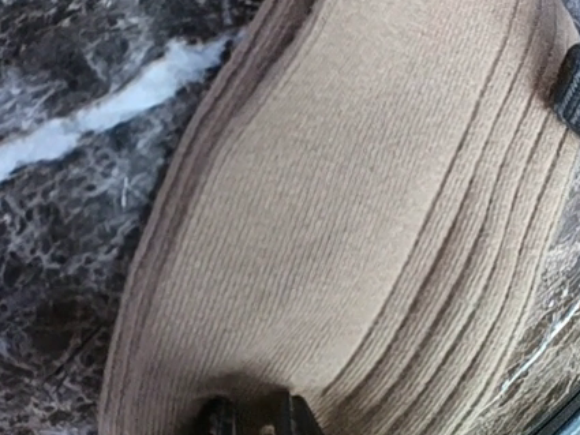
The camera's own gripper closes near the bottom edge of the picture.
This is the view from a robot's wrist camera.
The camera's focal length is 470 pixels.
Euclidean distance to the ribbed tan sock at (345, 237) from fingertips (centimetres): 4.5
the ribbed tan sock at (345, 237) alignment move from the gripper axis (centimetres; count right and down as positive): (1.6, -4.1)
